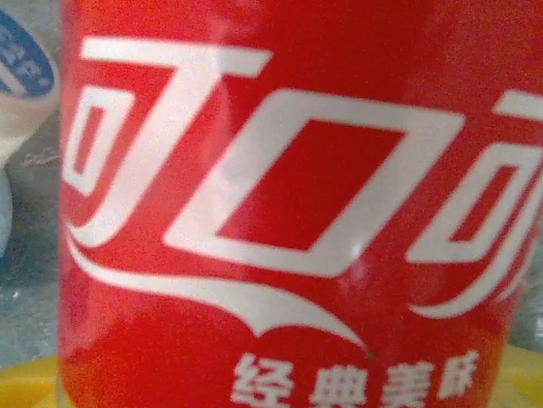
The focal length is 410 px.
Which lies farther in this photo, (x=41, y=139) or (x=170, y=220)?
(x=41, y=139)

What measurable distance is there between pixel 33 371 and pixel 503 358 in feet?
0.280

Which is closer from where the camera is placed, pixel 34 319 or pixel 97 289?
pixel 97 289

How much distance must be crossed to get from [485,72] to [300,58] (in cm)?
2.2

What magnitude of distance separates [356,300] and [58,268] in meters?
0.097

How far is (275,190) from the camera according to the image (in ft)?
0.147

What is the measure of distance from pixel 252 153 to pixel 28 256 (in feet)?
0.328

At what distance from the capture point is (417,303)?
0.049 m

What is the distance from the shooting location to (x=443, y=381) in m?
0.054

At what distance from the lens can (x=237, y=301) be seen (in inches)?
1.84

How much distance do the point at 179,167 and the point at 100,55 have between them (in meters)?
0.017

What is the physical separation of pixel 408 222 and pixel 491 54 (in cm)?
2.1

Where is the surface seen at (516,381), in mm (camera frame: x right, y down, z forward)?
(42, 30, 69)

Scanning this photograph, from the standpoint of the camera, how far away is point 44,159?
0.107 m

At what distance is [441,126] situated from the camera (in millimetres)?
46

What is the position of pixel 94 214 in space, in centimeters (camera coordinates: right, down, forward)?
(-2.3, 0.1, 5.2)

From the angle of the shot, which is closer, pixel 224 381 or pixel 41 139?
pixel 224 381

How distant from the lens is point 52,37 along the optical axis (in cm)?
9.9

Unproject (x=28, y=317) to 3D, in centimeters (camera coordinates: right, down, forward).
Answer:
(-7.2, 3.4, 12.0)

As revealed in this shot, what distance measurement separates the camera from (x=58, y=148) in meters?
0.105

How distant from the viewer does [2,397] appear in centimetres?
7.1
